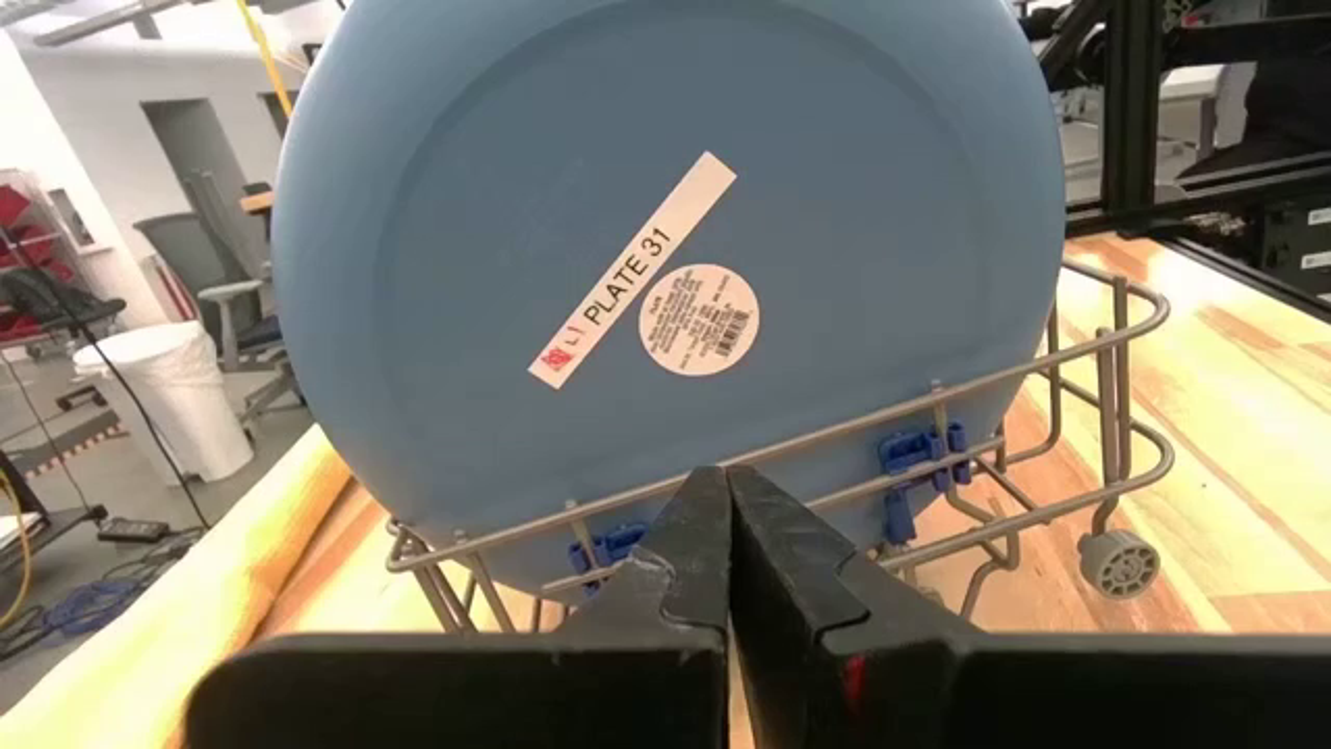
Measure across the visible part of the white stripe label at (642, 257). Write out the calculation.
True span: about 8.5 cm
Edge pixels: (541, 379), (721, 163)
Span in the image = sqrt((721 - 541)^2 + (379 - 163)^2) = 281 px
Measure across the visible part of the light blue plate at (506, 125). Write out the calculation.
True span: about 24.2 cm
Edge pixels: (277, 272), (1055, 272)
Span in the image = 1055 - 277 = 778 px
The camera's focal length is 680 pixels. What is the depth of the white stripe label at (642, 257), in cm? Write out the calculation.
Distance = focal length * true span / span in the image = 680 * 8.5 / 281 = 20.6 cm
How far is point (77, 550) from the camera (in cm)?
233.1
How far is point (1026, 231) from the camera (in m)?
0.211
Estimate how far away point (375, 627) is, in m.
0.368
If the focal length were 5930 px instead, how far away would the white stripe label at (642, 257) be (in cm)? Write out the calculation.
Distance = focal length * true span / span in the image = 5930 * 8.5 / 281 = 179.4 cm
